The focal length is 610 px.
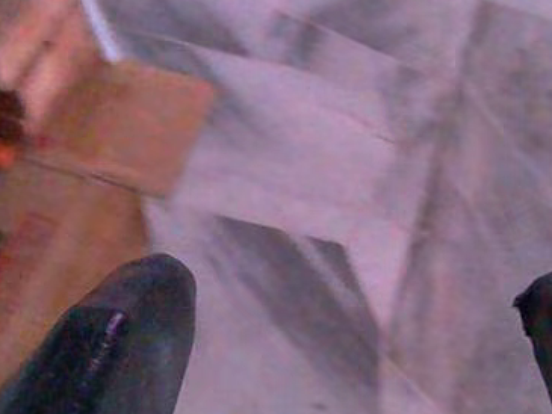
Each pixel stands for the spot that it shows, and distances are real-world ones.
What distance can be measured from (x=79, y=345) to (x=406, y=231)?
3.000ft

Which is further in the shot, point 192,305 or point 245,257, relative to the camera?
point 245,257

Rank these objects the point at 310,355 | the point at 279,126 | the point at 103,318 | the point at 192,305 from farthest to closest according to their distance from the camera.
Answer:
the point at 279,126
the point at 310,355
the point at 192,305
the point at 103,318

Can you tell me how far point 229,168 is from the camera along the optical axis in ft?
3.209

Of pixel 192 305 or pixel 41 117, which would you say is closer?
pixel 192 305

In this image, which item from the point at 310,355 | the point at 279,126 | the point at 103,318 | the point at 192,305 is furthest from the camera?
the point at 279,126

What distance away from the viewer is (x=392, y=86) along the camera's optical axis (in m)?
1.103

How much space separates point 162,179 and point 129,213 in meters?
0.076

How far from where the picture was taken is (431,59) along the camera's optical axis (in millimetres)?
1150

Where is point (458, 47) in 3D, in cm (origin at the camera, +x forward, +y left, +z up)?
(117.6, -34.9, 30.2)

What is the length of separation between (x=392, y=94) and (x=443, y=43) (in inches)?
7.13

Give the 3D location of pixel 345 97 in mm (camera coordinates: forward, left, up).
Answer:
(1078, -121, 188)

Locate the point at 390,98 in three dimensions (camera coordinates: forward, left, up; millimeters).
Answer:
(1088, -202, 188)

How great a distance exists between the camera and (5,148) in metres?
0.925

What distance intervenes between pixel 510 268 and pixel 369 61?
0.452 metres

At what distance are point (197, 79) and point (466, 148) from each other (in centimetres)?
47.2

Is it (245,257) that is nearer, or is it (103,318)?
(103,318)

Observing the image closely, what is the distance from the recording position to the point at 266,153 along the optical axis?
0.999 metres

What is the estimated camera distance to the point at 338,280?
904 mm

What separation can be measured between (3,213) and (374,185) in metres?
0.556

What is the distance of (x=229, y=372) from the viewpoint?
2.704 ft

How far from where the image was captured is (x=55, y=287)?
848mm

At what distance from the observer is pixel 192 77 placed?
3.471 feet
